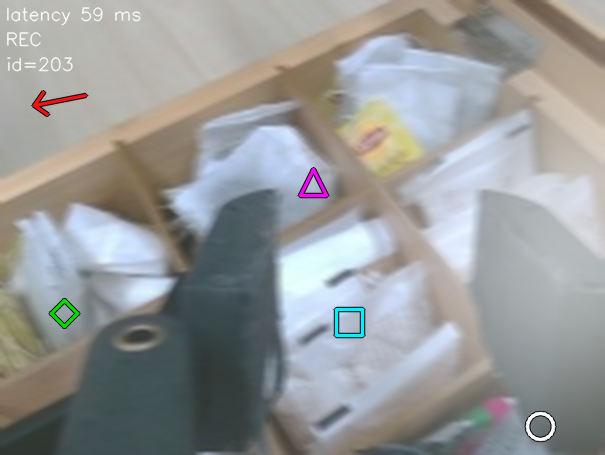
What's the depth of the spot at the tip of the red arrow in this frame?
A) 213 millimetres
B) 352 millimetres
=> B
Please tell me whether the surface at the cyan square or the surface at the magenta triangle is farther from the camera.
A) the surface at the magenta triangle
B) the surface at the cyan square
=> A
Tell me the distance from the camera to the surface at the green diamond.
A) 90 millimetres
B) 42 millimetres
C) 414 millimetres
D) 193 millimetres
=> D
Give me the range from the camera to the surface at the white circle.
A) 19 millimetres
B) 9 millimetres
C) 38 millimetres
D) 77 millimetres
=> D
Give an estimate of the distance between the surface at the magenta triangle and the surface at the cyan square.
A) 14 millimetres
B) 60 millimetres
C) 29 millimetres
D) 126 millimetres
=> B
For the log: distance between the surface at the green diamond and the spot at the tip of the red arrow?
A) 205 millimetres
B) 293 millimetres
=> A
